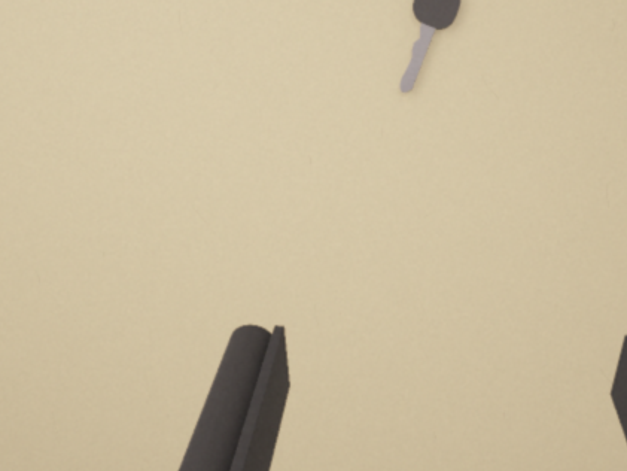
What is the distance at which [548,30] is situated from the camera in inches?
11.57

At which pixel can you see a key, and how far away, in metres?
[431, 20], 0.302 metres

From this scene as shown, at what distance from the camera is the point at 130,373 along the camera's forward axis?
1.219 ft

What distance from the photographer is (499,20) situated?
0.298 metres

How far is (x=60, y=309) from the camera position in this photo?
1.224ft

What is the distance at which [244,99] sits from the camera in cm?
33.2

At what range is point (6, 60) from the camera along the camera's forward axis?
1.163 feet

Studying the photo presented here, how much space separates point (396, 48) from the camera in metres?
0.311
